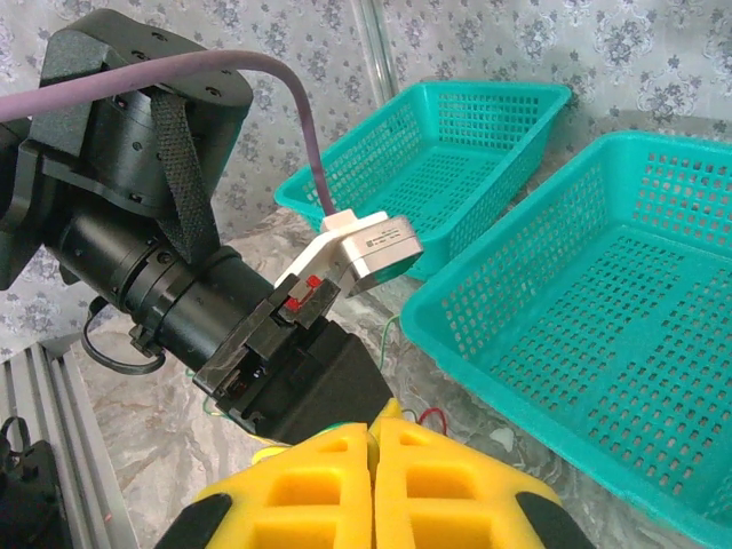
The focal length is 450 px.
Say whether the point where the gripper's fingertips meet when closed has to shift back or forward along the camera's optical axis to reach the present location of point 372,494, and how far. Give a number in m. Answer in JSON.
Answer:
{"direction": "back", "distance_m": 0.029}

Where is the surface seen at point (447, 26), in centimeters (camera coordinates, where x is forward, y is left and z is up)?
(68.6, -12.4, 38.4)

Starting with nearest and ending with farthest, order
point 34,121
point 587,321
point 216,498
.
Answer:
point 216,498, point 34,121, point 587,321

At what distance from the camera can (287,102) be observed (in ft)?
2.489

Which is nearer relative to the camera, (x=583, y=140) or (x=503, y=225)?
(x=503, y=225)

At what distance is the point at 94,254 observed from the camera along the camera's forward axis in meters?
0.195

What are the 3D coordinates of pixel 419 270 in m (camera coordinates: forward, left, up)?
(0.512, -0.059, 0.005)

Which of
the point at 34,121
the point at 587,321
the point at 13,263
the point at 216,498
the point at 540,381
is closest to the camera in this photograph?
the point at 216,498

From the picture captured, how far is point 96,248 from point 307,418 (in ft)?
0.387

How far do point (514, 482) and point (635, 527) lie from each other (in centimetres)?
32.9

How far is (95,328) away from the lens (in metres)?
0.678

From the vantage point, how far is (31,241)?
19.1 cm

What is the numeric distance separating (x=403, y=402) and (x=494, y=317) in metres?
0.121

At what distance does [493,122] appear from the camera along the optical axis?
673mm

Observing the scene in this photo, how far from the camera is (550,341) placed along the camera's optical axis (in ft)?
1.413

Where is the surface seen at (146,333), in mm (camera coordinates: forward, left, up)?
(202, 100, -26)

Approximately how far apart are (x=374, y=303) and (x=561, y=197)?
9.26 inches

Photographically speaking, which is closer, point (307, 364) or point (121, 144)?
point (121, 144)

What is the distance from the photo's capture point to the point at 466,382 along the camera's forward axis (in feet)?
1.011

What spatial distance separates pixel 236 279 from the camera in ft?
0.668

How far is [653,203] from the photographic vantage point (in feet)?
1.577

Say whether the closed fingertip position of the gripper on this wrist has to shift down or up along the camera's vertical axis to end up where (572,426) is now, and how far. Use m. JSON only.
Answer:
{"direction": "down", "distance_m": 0.090}

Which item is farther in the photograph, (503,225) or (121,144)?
(503,225)

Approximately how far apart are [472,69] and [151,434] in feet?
2.204

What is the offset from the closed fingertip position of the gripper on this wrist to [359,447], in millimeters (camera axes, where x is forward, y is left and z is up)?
(-15, 2, 5)

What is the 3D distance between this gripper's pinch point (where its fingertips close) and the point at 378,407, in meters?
0.115

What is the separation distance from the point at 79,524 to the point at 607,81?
75.7 centimetres
